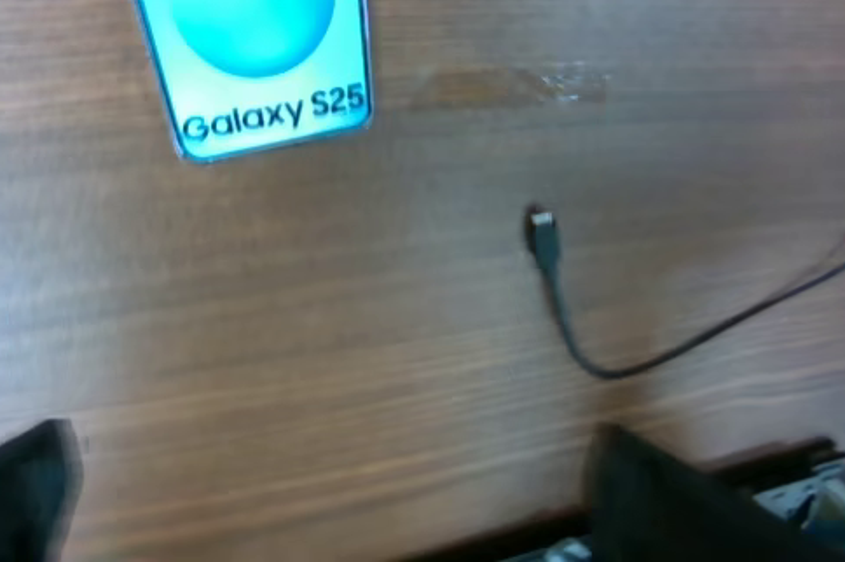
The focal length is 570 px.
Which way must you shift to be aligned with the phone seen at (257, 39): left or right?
left
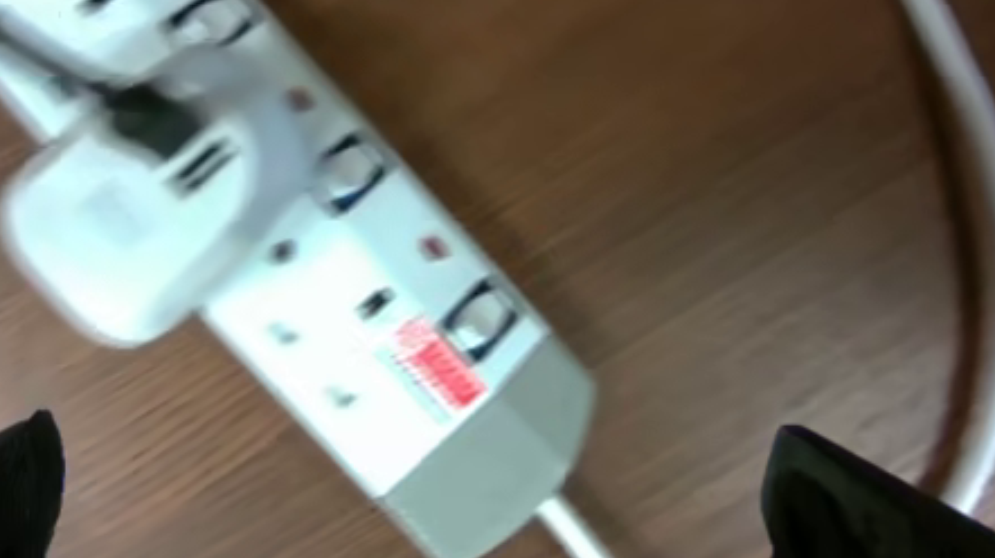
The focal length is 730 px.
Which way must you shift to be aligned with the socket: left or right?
left
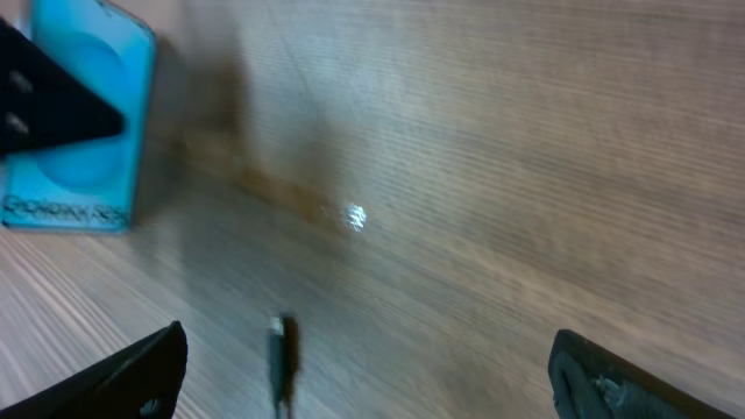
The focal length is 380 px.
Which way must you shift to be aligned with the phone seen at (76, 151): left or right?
left
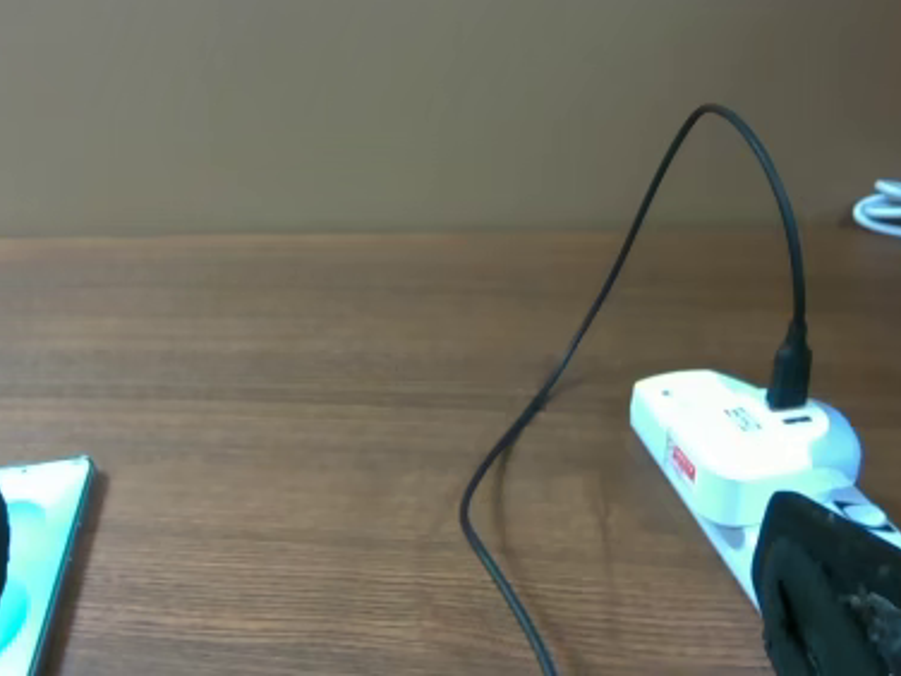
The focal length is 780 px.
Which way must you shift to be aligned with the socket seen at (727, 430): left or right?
right
